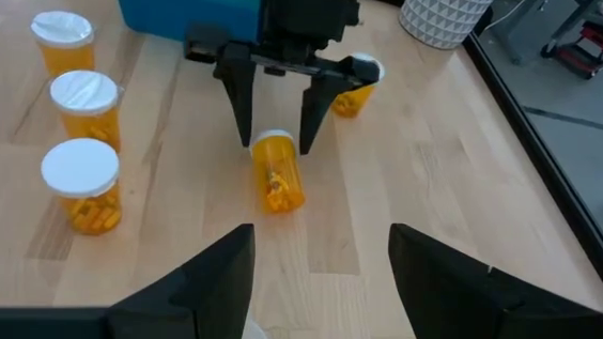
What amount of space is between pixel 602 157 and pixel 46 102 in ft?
9.618

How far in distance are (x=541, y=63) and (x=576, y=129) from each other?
2.610 feet

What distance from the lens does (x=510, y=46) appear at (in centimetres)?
283.2

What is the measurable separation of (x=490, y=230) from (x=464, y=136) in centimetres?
15.0

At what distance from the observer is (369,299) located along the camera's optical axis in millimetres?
294

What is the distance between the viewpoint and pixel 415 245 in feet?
0.290

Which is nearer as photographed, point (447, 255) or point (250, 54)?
point (447, 255)

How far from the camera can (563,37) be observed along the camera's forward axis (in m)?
3.005

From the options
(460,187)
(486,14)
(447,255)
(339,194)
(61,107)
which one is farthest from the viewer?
(486,14)

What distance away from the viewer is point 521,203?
434mm

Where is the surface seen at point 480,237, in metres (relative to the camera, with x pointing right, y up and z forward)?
(0.193, -0.074, 0.378)

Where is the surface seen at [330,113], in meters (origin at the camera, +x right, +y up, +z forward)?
(0.035, 0.068, 0.430)

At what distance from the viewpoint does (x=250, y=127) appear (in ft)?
1.024

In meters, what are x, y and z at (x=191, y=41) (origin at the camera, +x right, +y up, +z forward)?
(-0.087, 0.102, 0.274)

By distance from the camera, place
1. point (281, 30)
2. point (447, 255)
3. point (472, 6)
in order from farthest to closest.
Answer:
point (472, 6) → point (281, 30) → point (447, 255)

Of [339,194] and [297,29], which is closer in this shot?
[297,29]

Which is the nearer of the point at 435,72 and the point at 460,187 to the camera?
the point at 460,187

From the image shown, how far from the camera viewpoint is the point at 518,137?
1.726ft

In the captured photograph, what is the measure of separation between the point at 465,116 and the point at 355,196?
266mm

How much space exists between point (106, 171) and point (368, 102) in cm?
34.1

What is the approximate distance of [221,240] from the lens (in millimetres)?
91

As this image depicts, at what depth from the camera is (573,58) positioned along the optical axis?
2978mm

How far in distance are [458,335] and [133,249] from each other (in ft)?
0.820
